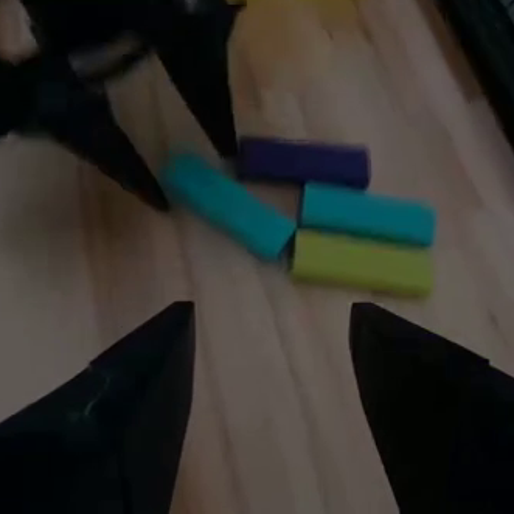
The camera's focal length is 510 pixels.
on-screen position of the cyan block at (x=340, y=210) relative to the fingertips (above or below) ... above
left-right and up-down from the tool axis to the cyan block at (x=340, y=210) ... 5.1cm to the right; 2.7cm down
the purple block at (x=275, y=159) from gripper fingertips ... 18.6cm
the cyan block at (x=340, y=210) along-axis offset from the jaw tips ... 16.8cm
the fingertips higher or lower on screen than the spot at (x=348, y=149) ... lower
